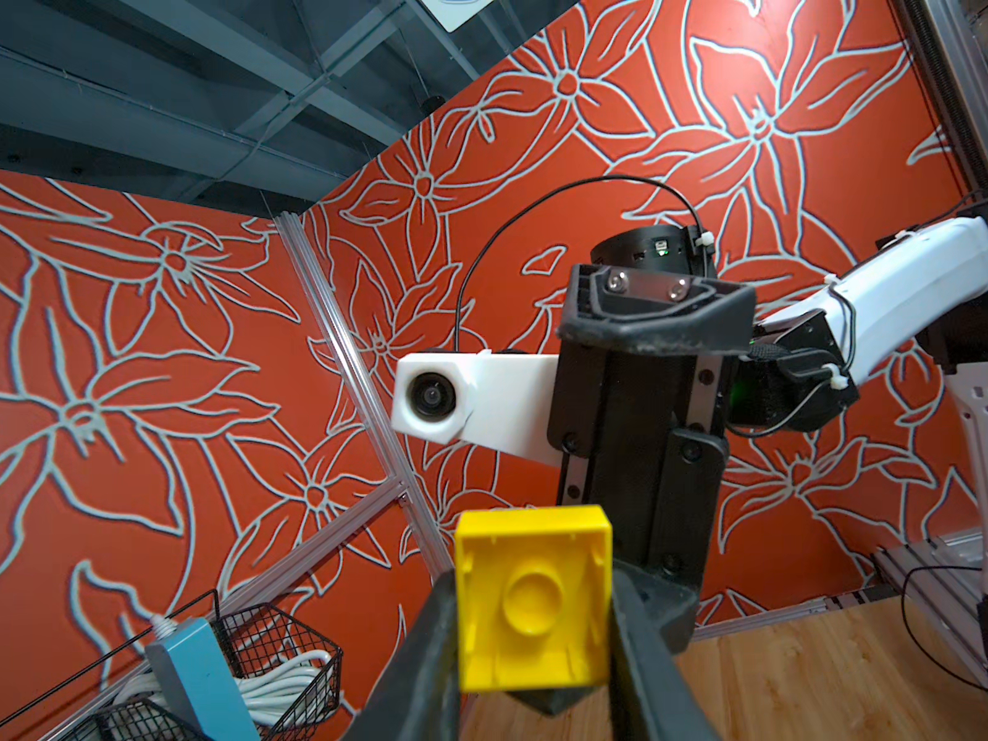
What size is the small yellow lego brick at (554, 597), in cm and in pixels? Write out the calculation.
Real span ~ 2.9 cm
Edge pixels: (458, 601), (610, 596)
Apparent span = sqrt((610 - 458)**2 + (601 - 596)**2) = 152 px
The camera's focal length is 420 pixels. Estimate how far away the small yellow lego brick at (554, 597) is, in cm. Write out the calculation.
Distance from the camera = focal length * real span / apparent span = 420 * 2.9 / 152 = 8.0 cm
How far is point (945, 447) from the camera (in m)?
0.588
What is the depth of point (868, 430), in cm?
61.1
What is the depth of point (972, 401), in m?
0.359
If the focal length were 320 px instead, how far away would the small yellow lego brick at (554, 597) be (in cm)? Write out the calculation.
Distance from the camera = focal length * real span / apparent span = 320 * 2.9 / 152 = 6.1 cm
